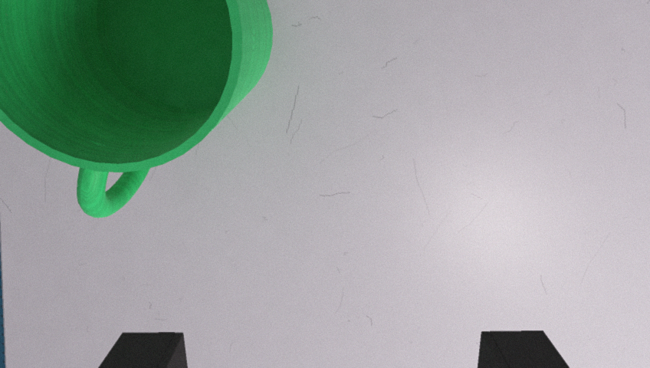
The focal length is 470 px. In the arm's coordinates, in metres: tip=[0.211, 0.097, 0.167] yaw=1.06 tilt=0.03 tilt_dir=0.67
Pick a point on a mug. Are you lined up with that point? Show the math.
Mug: pixel (126, 81)
Going straight down, the gripper lands at: (322, 176)
Offset right in the picture ≈ -0.101 m
Offset up in the picture ≈ 0.057 m
Picture right, in the arm's axes = (cos(yaw), sin(yaw)) = (cos(1.06), sin(1.06)) = (0.489, 0.872)
Picture up, in the arm's axes = (-sin(yaw), cos(yaw)) = (-0.872, 0.489)
Move = offset right × picture right + offset up × picture up = -0.101 × (0.489, 0.872) + 0.057 × (-0.872, 0.489) = (-0.099, -0.060) m
New position = tip + move = (0.211, 0.097) + (-0.099, -0.060) = (0.112, 0.037) m
Length of the move = √((-0.099)² + (-0.060)²) = 0.116 m
Lined up (within 0.02 m)? 0.116 ≥ 0.02, so no
